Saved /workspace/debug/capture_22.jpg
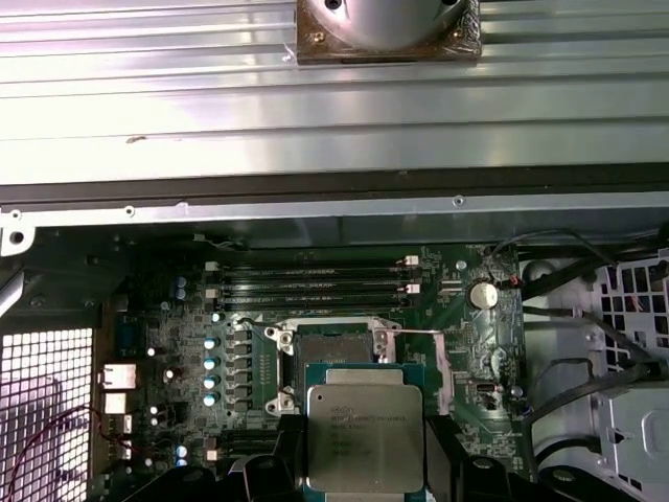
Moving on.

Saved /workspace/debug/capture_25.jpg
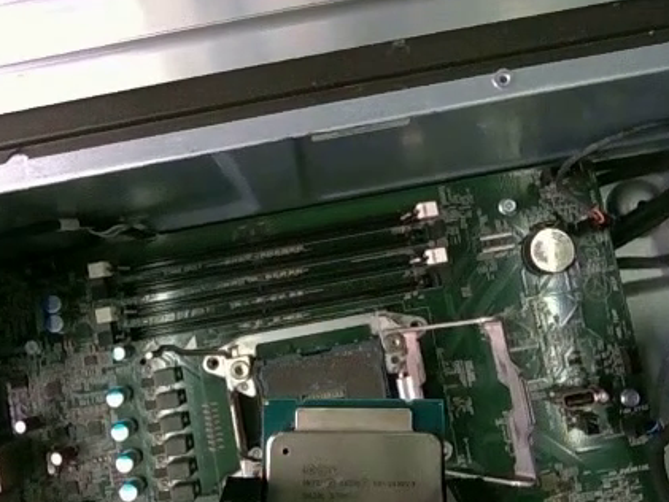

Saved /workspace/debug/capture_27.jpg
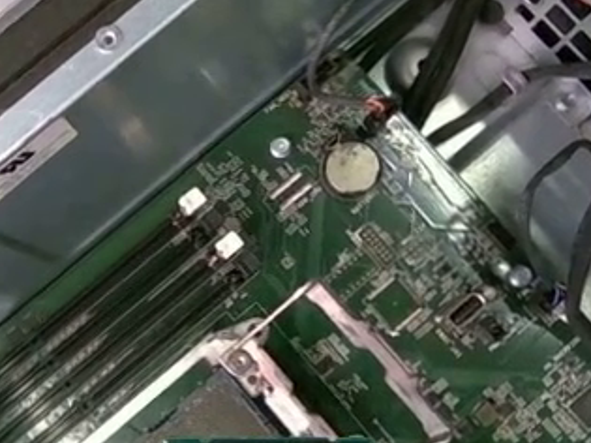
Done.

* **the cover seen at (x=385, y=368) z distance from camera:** 27.6 centimetres
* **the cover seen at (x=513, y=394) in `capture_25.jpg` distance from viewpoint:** 28.6 centimetres
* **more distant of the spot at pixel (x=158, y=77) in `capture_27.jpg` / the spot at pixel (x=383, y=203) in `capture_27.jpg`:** The spot at pixel (x=383, y=203) in `capture_27.jpg`
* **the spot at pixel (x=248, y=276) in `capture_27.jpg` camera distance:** 27.2 centimetres
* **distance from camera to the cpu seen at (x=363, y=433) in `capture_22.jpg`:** 14.7 centimetres
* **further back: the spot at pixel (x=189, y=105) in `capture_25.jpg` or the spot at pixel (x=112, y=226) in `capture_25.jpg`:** The spot at pixel (x=112, y=226) in `capture_25.jpg`
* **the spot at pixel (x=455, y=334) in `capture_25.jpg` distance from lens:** 28.9 centimetres
